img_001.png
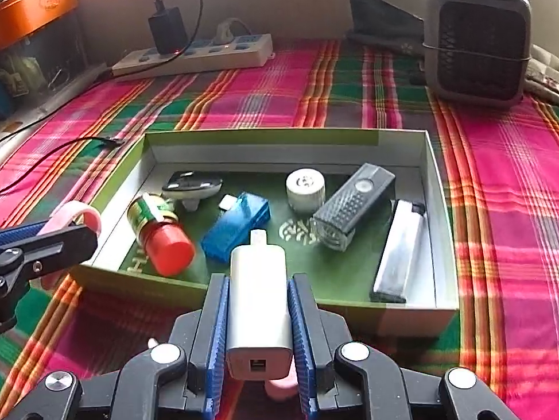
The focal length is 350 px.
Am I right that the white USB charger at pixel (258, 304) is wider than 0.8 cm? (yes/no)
yes
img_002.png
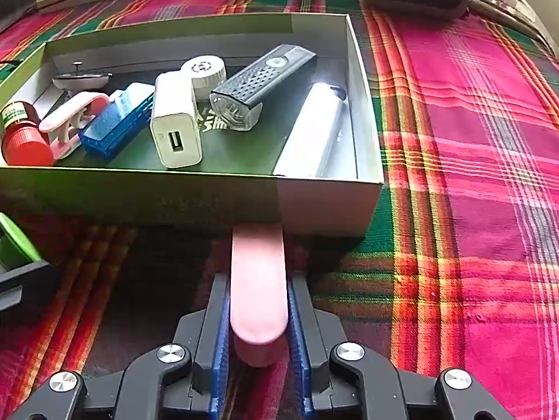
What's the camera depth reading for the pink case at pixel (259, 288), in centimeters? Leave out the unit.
10.6
